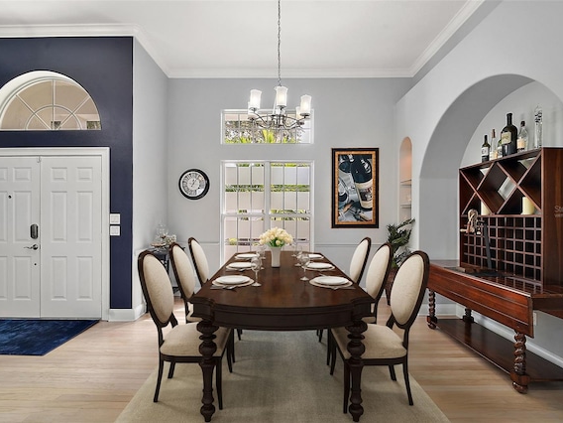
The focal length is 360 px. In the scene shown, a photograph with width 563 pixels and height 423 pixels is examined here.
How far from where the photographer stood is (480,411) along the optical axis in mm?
2373

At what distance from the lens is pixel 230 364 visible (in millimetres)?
2855

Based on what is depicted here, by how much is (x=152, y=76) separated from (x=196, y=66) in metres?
0.78

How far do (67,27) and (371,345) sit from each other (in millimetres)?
4615

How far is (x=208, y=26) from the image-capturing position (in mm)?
4158

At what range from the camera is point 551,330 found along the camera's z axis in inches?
123

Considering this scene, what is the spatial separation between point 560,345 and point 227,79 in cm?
504

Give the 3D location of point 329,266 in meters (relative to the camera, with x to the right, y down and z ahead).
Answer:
(0.42, 0.48, 3.16)

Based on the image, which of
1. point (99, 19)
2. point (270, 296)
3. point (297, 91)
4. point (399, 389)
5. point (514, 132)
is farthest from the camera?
point (297, 91)

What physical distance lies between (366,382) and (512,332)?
1.84 m

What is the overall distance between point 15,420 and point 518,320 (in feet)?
11.1

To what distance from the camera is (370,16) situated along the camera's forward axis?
395 cm

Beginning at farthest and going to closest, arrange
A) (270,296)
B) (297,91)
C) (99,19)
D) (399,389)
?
(297,91)
(99,19)
(399,389)
(270,296)

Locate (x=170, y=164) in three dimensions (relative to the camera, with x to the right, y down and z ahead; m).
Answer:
(-1.69, -0.72, 5.51)

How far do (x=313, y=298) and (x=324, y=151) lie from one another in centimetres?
371

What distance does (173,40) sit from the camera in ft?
14.8

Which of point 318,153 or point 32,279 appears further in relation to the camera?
point 318,153

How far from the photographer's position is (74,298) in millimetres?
4209

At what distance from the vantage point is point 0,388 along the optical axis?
2.60 m

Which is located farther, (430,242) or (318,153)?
(318,153)

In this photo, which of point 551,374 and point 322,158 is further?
point 322,158

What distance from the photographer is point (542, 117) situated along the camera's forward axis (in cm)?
321

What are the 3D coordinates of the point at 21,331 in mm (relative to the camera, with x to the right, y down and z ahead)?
(-2762, 1267, 3797)
